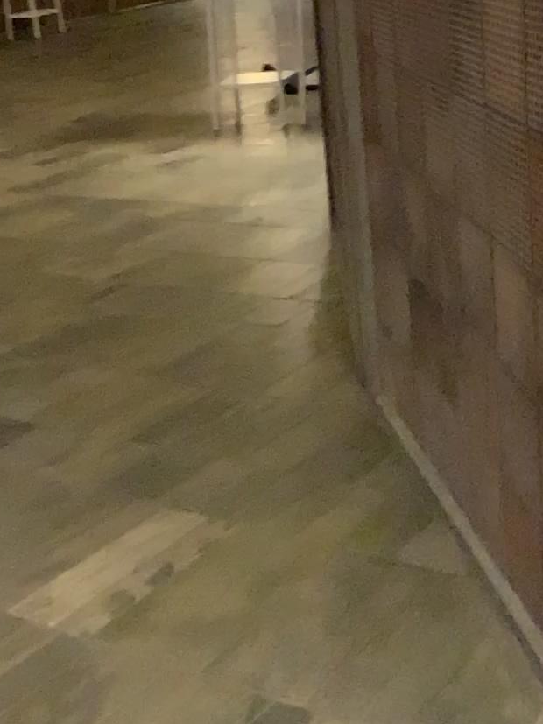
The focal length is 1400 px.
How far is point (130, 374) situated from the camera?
459cm

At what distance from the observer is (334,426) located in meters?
4.04

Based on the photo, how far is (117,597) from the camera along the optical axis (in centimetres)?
318

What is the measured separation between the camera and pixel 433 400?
342cm

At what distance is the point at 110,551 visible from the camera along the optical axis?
3.41 metres

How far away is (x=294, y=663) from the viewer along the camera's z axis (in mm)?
2861

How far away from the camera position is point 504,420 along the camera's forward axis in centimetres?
279

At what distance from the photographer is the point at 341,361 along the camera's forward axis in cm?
446

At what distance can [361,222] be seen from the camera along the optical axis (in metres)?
3.76
